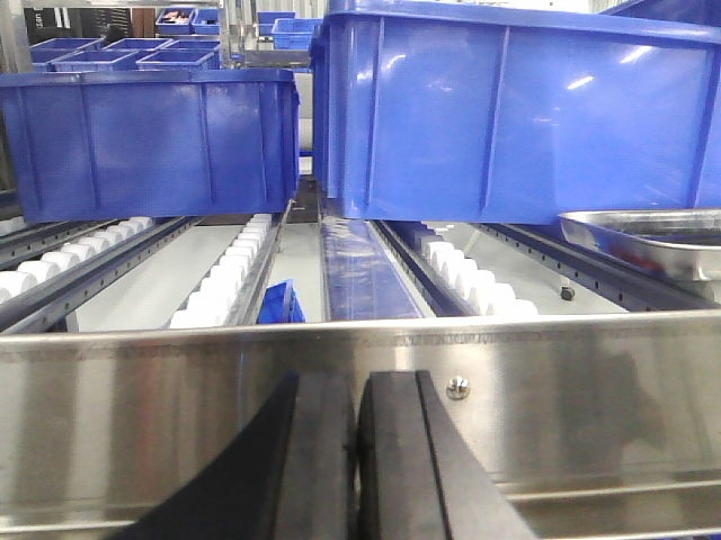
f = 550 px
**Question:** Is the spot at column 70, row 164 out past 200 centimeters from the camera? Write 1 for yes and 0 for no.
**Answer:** 0

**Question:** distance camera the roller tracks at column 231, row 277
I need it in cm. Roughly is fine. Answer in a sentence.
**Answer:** The camera sees the roller tracks at column 231, row 277 at a depth of 41 centimeters.

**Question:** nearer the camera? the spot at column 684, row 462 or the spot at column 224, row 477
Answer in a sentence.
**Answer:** Of the spot at column 684, row 462 and the spot at column 224, row 477, the camera is closer to the spot at column 224, row 477.

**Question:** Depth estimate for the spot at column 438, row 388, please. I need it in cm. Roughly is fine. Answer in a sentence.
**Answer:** The camera sees the spot at column 438, row 388 at a depth of 21 centimeters.

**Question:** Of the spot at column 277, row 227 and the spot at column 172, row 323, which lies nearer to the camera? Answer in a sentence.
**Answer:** In the comparison between the spot at column 277, row 227 and the spot at column 172, row 323, the closer to the camera is the spot at column 172, row 323.

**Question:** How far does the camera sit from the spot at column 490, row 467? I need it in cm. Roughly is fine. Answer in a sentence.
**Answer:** The depth of the spot at column 490, row 467 is 21 centimeters.

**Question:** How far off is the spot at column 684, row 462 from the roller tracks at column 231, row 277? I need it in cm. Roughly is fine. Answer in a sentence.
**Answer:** Measured point to point, the roller tracks at column 231, row 277 and the spot at column 684, row 462 are 29 centimeters apart.

